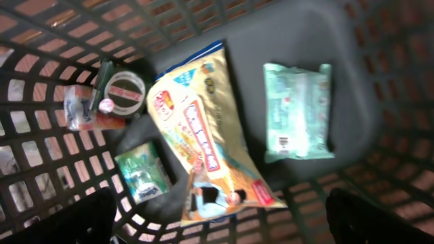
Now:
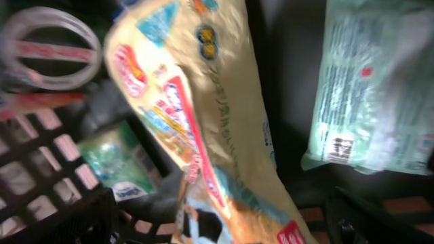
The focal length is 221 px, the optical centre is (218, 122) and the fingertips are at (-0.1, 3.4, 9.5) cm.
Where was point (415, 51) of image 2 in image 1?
[304, 89]
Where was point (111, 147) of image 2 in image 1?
[142, 155]
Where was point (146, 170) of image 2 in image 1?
[163, 174]
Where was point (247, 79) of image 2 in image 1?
[230, 105]
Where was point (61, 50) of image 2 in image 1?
[127, 93]
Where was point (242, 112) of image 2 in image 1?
[228, 121]
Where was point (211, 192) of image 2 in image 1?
[210, 173]
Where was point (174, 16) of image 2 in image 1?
[193, 74]
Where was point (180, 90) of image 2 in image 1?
[196, 106]
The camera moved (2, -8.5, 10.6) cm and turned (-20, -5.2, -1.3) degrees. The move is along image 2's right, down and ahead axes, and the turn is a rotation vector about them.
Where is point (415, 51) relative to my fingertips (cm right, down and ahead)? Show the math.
Same point in image 1: (304, 89)
Lens distortion: small
With the camera's turn undone = (304, 89) rotated by (20, 5.2, 1.3) degrees = (343, 1)
Parallax in x = 343 - 415 = -72 px
Pixels from centre = 343 - 218 = 125 px
Depth = (focal length × move right - pixels from centre × move ahead) / parallax = (221 × 2 - 125 × 10.6) / (-72) = (442 - 1325) / (-72) = -883 / (-72) = 12.3 cm
Right of the camera = (x - centre x) × depth / focal length = (415 - 218) × 12.3 / 221 = 11.0 cm
Down from the camera = (y - centre y) × depth / focal length = (51 - 122) × 12.3 / 221 = -4.0 cm
From the fingertips = (right, down, depth) - fingertips = (11.0, -4.0, 12.3) - (-0.1, 3.4, 9.5) = (11.1, -7.4, 2.8) cm
If I closed now, would that point be between the fingertips? no
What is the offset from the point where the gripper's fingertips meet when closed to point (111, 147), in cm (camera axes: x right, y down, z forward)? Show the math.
Same point in image 1: (142, 155)
Lens distortion: small
With the camera's turn undone = (142, 155) rotated by (20, 5.2, 1.3) degrees = (163, 76)
Parallax in y = 76 - 147 = -71 px
Pixels from centre = 76 - 122 = -46 px
Depth = (focal length × move down - pixels from centre × move ahead) / parallax = (221 × (-8.5) - (-46) × 10.6) / (-71) = (-1878.5 - (-487.6)) / (-71) = -1390.9 / (-71) = 19.6 cm
Right of the camera = (x - centre x) × depth / focal length = (111 - 218) × 19.6 / 221 = -9.5 cm
Down from the camera = (y - centre y) × depth / focal length = (147 - 122) × 19.6 / 221 = 2.2 cm
From the fingertips = (right, down, depth) - fingertips = (-9.5, 2.2, 19.6) - (-0.1, 3.4, 9.5) = (-9.4, -1.2, 10.1) cm
If I closed now, would that point be between the fingertips? no
